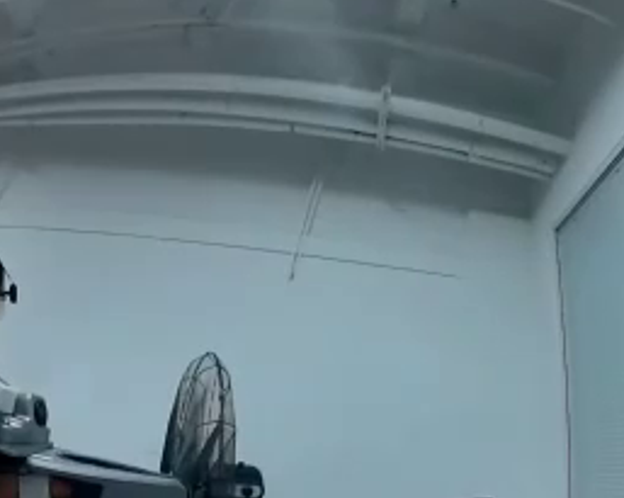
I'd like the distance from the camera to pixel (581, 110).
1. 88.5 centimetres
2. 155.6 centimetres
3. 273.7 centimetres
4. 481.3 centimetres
2
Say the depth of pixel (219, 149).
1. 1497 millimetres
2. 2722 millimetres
2
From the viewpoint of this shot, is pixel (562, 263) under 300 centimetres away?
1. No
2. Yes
2
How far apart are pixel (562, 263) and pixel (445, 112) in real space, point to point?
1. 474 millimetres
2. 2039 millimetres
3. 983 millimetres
3
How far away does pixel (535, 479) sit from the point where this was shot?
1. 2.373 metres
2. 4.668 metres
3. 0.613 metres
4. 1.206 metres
4
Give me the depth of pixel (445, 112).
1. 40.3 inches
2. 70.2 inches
2
